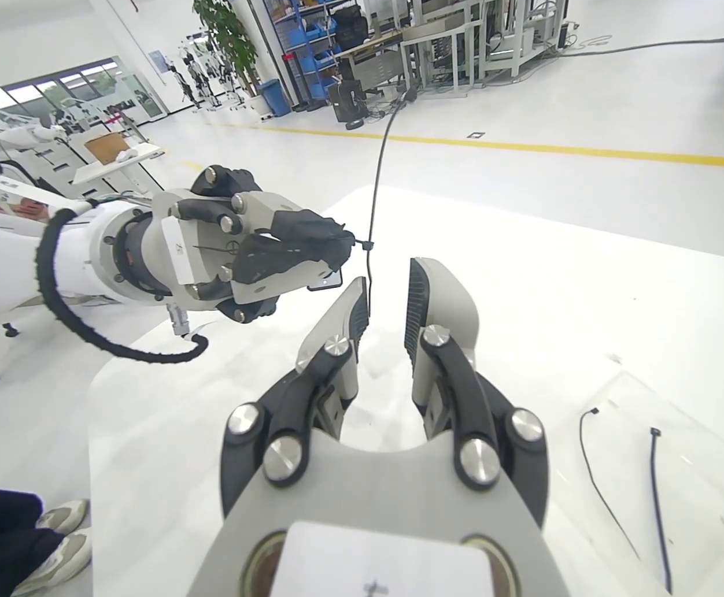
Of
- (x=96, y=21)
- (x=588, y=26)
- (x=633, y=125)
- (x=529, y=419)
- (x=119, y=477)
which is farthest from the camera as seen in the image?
(x=96, y=21)

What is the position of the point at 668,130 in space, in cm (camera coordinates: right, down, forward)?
(198.3, -108.7, 139.9)

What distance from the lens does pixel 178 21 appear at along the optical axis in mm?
4204

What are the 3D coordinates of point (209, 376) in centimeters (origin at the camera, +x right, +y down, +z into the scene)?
(-18.7, 9.4, 34.8)

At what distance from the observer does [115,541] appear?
260 mm

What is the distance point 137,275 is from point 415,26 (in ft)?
14.373

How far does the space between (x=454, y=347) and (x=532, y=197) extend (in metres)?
1.774

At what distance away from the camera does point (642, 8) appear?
113.34 inches

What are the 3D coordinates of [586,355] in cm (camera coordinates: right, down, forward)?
(21.1, 5.3, 23.0)

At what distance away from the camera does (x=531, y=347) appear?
0.250 metres

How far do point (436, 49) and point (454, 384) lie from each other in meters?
4.797

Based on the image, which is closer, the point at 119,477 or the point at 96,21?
the point at 119,477

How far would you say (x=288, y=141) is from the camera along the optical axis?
348.2 centimetres

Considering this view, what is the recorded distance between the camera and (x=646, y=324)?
0.747 ft

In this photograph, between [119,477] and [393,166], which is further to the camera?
[393,166]

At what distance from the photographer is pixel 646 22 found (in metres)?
2.569

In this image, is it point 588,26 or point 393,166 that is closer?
point 393,166

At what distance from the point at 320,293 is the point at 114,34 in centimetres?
672.4

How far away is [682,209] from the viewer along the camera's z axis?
1049 millimetres

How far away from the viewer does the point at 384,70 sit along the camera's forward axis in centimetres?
333.2

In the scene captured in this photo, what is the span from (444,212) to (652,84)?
10.316 ft

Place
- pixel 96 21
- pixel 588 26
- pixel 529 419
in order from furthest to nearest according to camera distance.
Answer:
1. pixel 96 21
2. pixel 588 26
3. pixel 529 419

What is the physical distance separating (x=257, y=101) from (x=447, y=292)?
5.890 m
